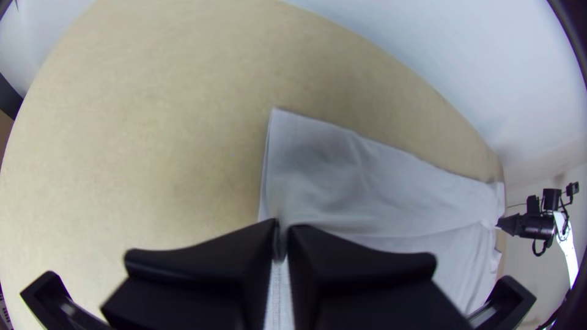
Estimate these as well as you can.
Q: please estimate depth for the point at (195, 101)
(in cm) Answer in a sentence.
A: The camera is separated from the point at (195, 101) by 14.7 centimetres.
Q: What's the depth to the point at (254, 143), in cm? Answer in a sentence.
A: The point at (254, 143) has a depth from the camera of 15.5 centimetres.
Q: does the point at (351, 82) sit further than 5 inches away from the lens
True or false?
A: True.
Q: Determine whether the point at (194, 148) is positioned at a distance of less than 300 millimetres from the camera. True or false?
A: True.
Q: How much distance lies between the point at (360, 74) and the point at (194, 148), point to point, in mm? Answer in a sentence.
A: A straight line from the point at (360, 74) to the point at (194, 148) would be 198 millimetres long.
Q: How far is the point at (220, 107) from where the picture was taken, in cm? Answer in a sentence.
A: Measured from the camera, the point at (220, 107) is 15.3 centimetres away.
